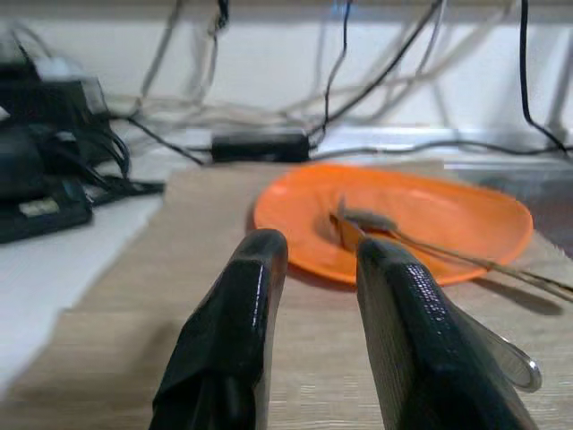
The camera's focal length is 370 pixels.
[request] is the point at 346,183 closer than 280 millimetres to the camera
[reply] Nope
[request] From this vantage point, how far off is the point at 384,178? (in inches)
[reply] 15.7 inches
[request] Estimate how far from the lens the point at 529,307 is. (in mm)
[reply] 212 millimetres
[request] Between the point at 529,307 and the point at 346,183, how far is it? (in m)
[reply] 0.212 metres
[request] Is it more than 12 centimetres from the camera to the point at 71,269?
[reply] Yep
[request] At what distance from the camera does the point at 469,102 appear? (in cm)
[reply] 54.0 centimetres
